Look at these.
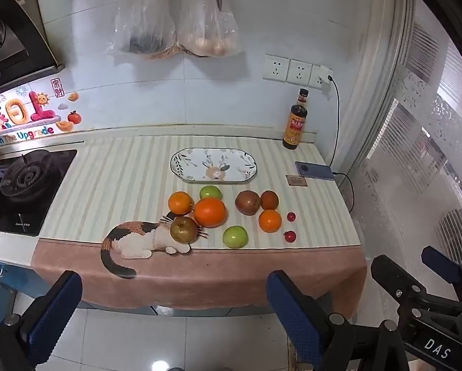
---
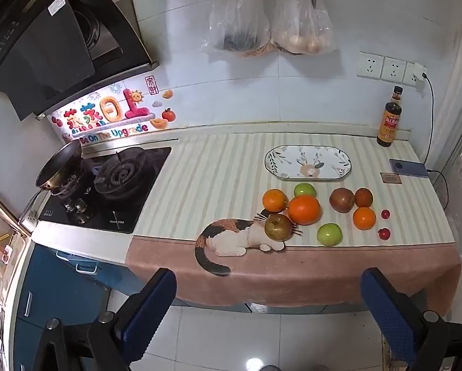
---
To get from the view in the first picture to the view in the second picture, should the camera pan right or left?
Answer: left
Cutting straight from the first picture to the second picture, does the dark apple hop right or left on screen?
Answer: right
